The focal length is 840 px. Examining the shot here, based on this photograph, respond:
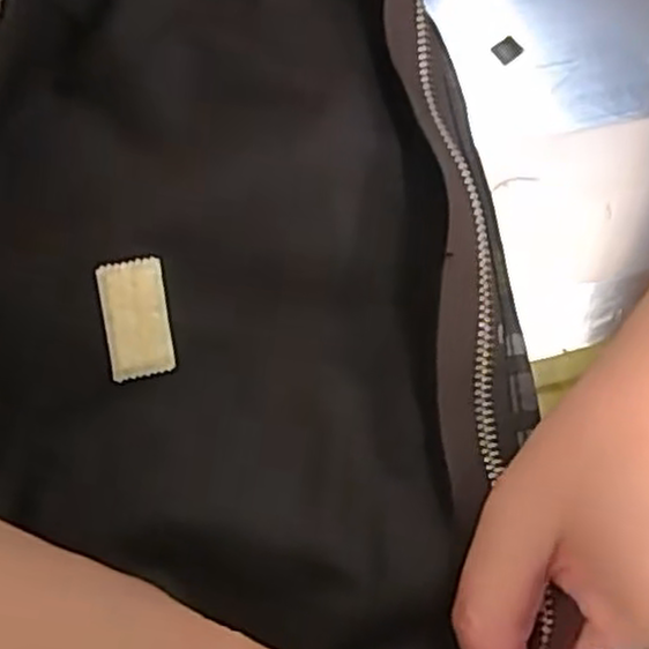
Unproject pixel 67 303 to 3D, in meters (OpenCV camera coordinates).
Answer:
(-0.072, -0.006, 0.231)

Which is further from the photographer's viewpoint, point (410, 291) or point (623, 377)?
point (410, 291)

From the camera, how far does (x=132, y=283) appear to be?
0.767ft

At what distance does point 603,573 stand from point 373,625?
65 millimetres

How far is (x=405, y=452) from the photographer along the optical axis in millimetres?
242

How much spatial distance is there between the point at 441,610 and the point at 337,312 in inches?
3.45

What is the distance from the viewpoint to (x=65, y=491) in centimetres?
22.9

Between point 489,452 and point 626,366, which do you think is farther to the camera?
point 489,452

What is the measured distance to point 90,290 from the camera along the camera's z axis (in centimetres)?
23.1

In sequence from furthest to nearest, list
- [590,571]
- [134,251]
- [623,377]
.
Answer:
[134,251]
[623,377]
[590,571]

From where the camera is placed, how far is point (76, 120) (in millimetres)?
254

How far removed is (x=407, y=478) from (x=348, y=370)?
0.115 ft

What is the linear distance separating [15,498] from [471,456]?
0.419 ft

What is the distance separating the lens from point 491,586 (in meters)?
0.212

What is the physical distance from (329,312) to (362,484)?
1.97 inches

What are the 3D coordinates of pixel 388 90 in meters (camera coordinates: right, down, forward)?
(0.019, -0.069, 0.252)

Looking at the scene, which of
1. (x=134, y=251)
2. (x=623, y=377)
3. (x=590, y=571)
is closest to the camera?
(x=590, y=571)

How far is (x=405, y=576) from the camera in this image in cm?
23.1

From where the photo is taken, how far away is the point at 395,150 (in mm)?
250

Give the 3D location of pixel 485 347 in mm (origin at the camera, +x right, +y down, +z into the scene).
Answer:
(46, 7, 245)

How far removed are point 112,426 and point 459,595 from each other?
4.11 inches

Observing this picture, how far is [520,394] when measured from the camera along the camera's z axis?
0.249m

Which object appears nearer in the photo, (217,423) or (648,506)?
(648,506)
